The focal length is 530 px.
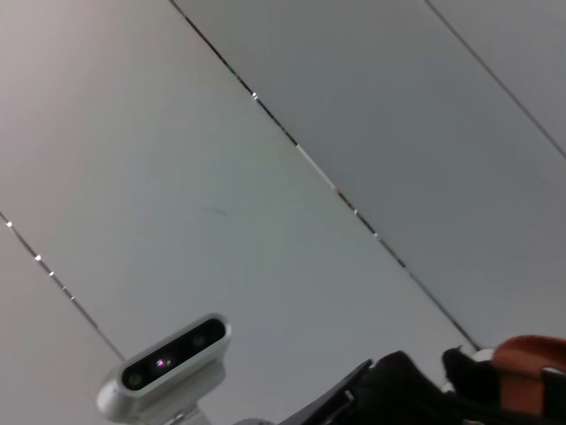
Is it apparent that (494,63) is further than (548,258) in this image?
No

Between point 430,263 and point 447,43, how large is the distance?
1.210ft

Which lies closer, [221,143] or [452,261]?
[452,261]

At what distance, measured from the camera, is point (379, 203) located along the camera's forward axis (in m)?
0.803

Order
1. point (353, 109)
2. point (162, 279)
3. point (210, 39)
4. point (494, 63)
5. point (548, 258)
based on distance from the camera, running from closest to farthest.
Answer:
point (494, 63)
point (548, 258)
point (353, 109)
point (162, 279)
point (210, 39)

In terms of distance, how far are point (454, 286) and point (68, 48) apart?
687mm

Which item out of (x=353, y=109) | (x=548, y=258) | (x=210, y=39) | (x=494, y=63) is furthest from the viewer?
(x=210, y=39)

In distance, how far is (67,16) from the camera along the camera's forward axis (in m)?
0.843

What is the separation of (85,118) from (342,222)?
16.88 inches

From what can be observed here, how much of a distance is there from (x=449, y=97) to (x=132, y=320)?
0.522 meters

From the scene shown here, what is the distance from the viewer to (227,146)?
853mm

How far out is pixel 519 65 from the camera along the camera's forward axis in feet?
1.579

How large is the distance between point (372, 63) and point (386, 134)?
3.96 inches

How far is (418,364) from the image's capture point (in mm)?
843

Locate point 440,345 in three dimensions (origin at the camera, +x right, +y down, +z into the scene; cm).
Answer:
(24.1, 21.0, 85.6)

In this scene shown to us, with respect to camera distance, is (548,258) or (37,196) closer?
(548,258)

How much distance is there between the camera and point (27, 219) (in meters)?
0.773

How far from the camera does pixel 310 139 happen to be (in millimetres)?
838

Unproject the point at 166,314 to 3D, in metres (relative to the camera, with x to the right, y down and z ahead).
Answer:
(-0.178, 0.147, 0.783)

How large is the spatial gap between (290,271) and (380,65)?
13.84 inches

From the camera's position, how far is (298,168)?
34.23 inches

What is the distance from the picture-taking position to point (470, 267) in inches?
29.01

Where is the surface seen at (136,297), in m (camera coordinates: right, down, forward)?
(-0.221, 0.122, 0.779)
